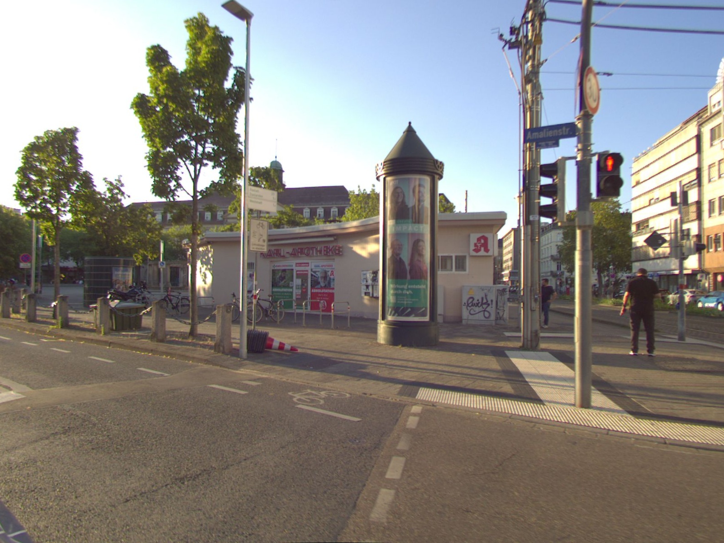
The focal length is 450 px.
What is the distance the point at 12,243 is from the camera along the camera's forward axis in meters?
33.1

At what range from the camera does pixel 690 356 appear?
883cm

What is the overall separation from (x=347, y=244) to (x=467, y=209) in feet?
18.0

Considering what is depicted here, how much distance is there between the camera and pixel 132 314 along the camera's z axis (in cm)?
1169

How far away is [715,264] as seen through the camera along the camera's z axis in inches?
1755

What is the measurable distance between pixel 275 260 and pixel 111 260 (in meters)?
8.83

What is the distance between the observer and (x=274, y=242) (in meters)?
22.3

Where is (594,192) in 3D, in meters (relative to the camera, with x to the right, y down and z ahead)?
(2.96, -0.97, 5.91)

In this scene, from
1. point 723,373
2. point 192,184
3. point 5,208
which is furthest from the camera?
point 5,208

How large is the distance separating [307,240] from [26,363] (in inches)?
544

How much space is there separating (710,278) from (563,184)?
166ft

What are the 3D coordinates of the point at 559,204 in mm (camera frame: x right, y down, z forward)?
(2566, -851, 6013)

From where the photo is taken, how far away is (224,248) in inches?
939

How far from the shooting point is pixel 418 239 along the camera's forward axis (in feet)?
35.1

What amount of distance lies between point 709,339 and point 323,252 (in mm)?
13965

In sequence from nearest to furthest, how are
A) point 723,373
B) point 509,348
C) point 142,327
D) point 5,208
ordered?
point 723,373
point 509,348
point 142,327
point 5,208

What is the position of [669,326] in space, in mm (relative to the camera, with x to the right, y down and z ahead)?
(10940, 1931, 16719)

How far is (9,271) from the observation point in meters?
32.8

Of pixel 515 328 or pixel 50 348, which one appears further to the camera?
pixel 515 328

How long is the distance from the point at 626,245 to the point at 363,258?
7003 cm

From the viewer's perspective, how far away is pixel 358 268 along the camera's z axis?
19236mm

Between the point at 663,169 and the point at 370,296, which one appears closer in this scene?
the point at 370,296

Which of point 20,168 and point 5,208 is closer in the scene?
point 20,168
